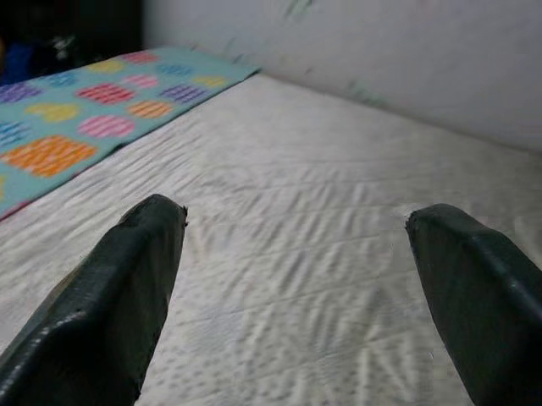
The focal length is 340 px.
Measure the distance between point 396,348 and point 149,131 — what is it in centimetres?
71.9

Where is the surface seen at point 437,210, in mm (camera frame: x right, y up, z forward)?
(44, -3, 92)

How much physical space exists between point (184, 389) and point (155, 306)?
370mm

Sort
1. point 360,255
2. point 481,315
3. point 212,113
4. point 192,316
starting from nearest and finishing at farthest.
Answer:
1. point 481,315
2. point 192,316
3. point 360,255
4. point 212,113

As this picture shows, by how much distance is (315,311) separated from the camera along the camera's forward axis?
506 mm

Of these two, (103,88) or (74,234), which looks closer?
(74,234)

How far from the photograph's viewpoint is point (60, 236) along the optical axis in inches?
21.31

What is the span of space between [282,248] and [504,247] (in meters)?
0.54

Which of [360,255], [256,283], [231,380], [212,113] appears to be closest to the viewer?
[231,380]

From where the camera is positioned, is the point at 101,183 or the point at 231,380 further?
the point at 101,183

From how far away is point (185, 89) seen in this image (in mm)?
1113

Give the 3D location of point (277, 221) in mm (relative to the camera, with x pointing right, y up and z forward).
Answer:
(10, -42, 661)

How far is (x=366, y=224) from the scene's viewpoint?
70.5 cm

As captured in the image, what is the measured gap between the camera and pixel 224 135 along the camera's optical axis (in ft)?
3.00

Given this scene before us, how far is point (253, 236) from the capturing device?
616 millimetres

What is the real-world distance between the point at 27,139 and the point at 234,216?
0.49m

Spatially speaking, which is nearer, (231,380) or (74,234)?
(231,380)

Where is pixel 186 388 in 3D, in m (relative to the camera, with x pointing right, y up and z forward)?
(-0.096, -0.214, 0.390)

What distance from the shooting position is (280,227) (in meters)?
0.65

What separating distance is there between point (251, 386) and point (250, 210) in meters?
0.33

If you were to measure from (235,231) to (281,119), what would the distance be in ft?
1.79

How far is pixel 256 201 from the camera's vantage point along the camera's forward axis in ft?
2.29

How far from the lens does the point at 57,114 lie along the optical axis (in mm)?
850
